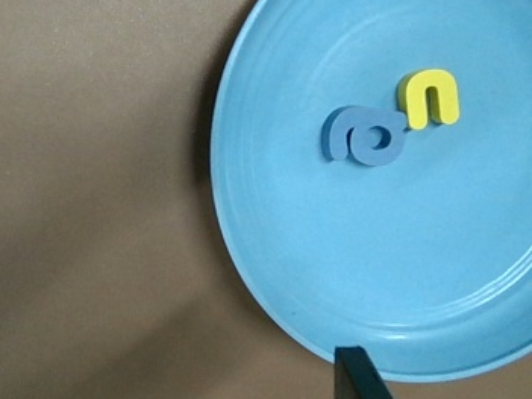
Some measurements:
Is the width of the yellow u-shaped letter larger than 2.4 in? no
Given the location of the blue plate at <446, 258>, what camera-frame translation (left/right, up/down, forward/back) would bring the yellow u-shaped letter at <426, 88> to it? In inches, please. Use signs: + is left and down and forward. (-0.5, 2.9, 0.5)
